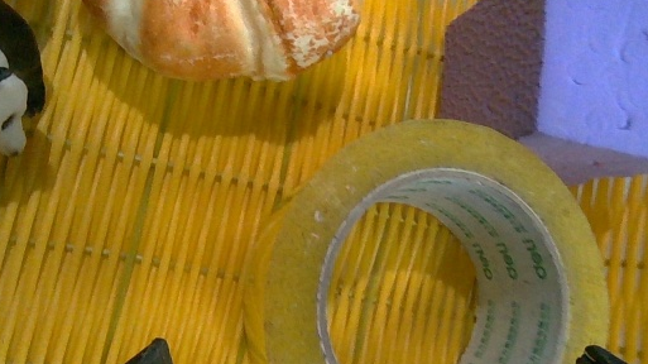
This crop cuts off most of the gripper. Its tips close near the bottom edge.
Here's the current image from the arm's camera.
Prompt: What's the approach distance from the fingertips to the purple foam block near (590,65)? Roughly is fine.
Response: approx. 0.08 meters

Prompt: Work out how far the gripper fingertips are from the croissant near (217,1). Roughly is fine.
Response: approx. 0.11 meters

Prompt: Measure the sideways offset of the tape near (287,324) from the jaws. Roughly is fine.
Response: left: 0.02 meters

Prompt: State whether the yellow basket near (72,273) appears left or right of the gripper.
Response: left

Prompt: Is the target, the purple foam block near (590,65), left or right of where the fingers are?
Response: right

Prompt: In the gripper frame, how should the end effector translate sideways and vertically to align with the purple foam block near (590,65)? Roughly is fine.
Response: right: 0.07 meters / up: 0.04 meters

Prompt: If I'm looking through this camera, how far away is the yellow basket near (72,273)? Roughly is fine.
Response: approx. 0.16 meters

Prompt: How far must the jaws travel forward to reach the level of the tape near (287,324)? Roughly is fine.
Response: approx. 0.03 meters

